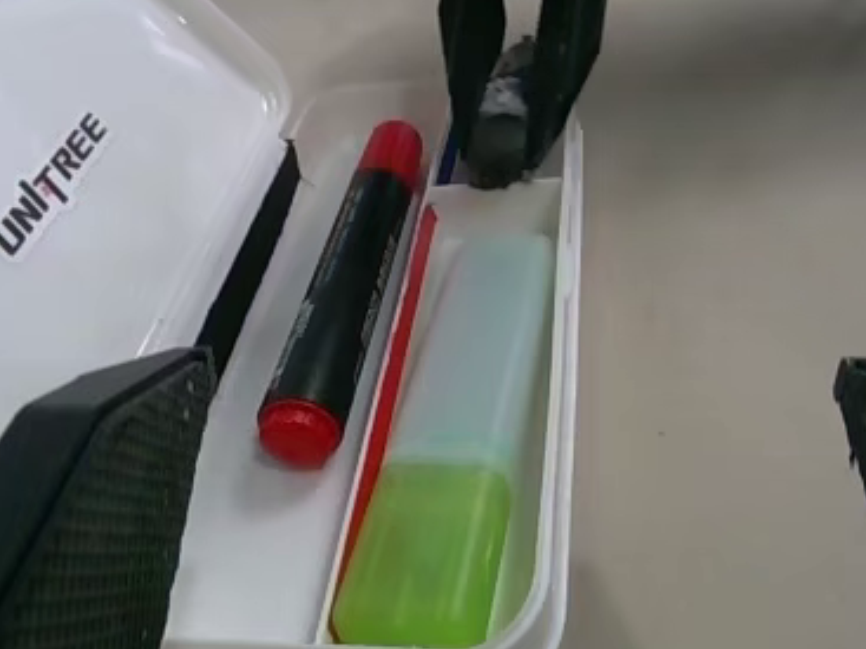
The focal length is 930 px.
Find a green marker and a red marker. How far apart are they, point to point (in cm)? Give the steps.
Green marker: at (449, 487), depth ≈ 16.9 cm
Red marker: at (343, 296), depth ≈ 20.6 cm
Gap in the image plane ≈ 4.3 cm
Depth gap = 20.6 - 16.9 = 3.7 cm
Distance = sqrt(gap in the image plane^2 + depth gap^2) = sqrt(4.3^2 + 3.7^2) = 5.7 cm
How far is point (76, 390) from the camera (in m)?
0.08
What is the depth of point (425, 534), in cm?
16.2
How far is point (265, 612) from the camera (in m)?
0.17
